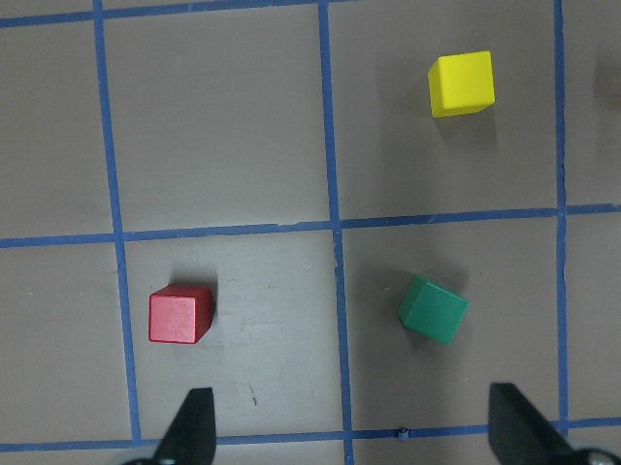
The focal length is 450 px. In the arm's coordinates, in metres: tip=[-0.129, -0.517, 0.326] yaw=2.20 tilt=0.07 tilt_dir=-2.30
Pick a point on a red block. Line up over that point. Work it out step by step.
Red block: at (179, 309)
Spot straight below the gripper: (332, 274)
Gap right in the picture ≈ -0.153 m
Gap up in the picture ≈ -0.025 m
Picture right, in the arm's axes = (cos(yaw), sin(yaw)) = (cos(2.20), sin(2.20)) = (-0.589, 0.808)
Picture up, in the arm's axes = (-sin(yaw), cos(yaw)) = (-0.808, -0.589)
Move = gap right · picture right + gap up · picture up = -0.153 · (-0.589, 0.808) + (-0.025) · (-0.808, -0.589) = (0.110, -0.109) m
New position = tip + move = (-0.129, -0.517) + (0.110, -0.109) = (-0.019, -0.626) m
Distance to move = √(0.110² + (-0.109)²) = 0.155 m
Lined up already (within 0.02 m)? 0.155 ≥ 0.02, so no
